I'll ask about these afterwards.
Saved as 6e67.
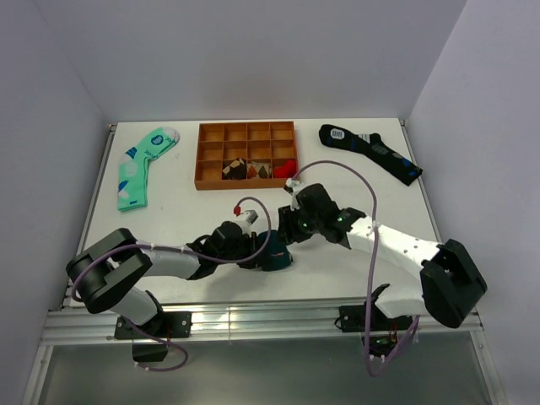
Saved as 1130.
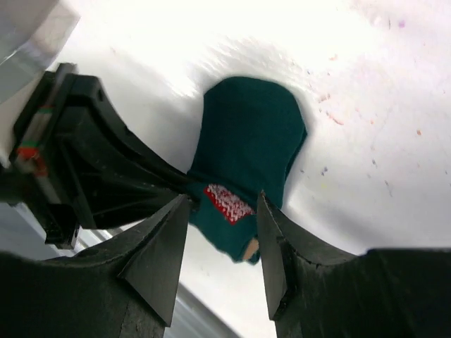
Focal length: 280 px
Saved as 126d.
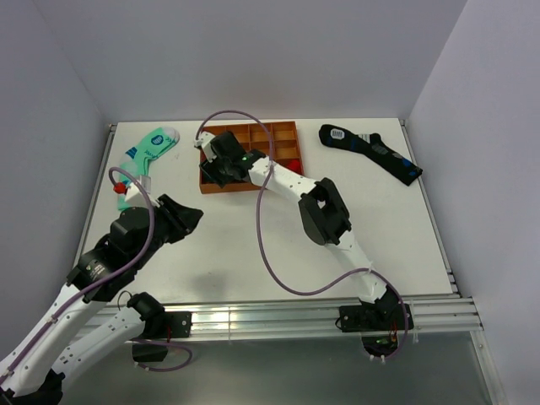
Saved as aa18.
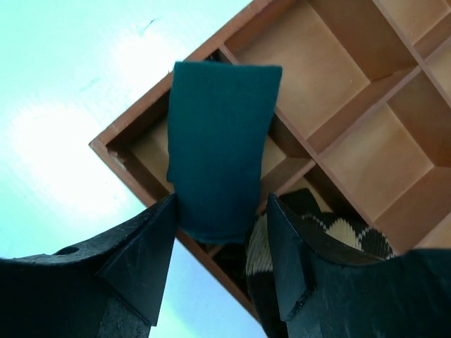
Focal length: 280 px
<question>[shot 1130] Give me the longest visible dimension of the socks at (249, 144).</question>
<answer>13.4 cm</answer>
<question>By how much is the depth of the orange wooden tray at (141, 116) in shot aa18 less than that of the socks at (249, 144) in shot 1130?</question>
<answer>6.5 cm</answer>
